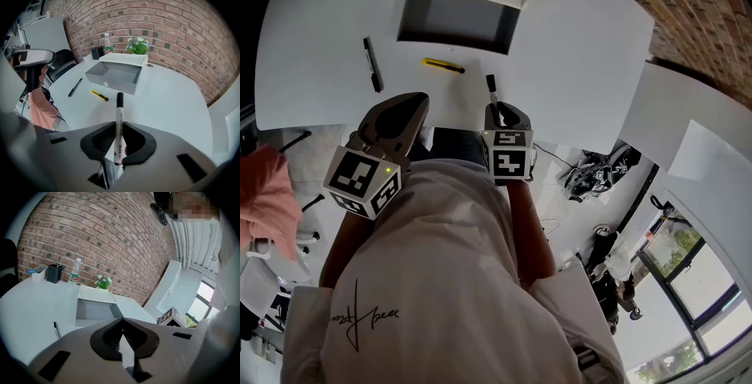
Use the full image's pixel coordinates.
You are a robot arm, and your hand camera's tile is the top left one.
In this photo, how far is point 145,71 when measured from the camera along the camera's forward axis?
32.3cm

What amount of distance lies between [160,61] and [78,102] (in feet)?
2.051

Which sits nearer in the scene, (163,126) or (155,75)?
(163,126)

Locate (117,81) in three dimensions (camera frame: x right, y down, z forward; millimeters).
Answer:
(-7, -44, 182)

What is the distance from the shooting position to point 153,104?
0.598ft

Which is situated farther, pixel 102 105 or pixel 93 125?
pixel 102 105

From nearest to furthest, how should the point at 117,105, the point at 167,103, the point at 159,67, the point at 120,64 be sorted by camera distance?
the point at 117,105, the point at 167,103, the point at 120,64, the point at 159,67

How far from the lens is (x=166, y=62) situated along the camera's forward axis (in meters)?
0.357

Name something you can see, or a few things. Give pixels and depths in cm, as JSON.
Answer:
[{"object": "box", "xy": [111, 84], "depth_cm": 21.4}, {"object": "marker", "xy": [119, 109], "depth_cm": 12.2}, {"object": "plant", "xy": [139, 45], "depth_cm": 28.1}, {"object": "bottle", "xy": [107, 44], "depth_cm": 35.5}, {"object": "yellow cutter", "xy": [99, 95], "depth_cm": 20.4}, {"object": "white table", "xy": [169, 98], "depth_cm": 19.3}]

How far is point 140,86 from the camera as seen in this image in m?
0.240

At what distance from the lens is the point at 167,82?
253 millimetres

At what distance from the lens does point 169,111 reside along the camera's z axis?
0.161 m

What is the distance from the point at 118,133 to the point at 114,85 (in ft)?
0.517

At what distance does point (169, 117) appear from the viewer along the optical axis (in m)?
0.146

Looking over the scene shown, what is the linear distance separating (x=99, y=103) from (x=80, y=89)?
149 mm

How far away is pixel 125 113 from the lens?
17.1cm

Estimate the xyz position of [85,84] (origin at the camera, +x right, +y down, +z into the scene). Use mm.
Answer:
(-185, -54, 270)

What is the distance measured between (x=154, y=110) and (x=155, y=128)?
5.8 centimetres
